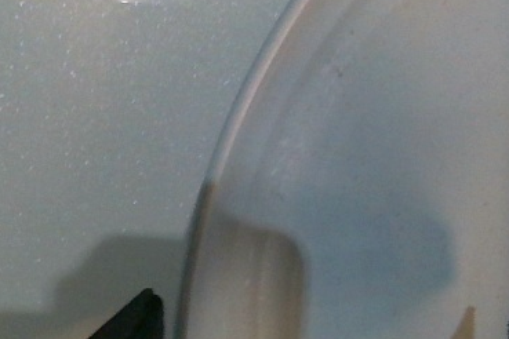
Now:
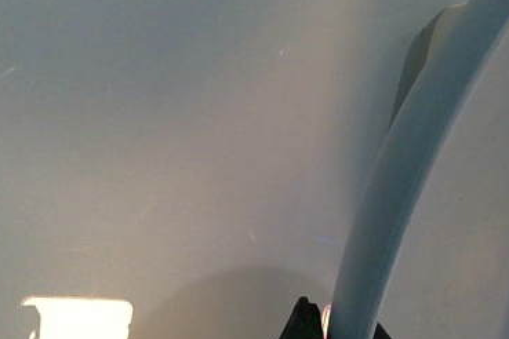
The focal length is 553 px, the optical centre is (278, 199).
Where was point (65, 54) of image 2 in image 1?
out of view
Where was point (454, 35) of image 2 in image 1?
moved
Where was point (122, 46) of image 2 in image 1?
out of view
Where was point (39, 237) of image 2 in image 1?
out of view
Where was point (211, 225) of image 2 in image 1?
out of view
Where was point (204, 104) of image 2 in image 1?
out of view
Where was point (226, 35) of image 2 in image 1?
out of view
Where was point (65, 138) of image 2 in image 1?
out of view
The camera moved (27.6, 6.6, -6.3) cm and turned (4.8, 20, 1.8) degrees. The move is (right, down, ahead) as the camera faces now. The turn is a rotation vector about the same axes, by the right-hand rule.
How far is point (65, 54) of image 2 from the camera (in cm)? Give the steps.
Same point in image 1: out of view, so can't triangulate
Depth ≈ 28.9 cm
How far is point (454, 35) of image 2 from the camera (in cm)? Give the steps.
Same point in image 1: it moved, so can't triangulate
Depth ≈ 8.4 cm
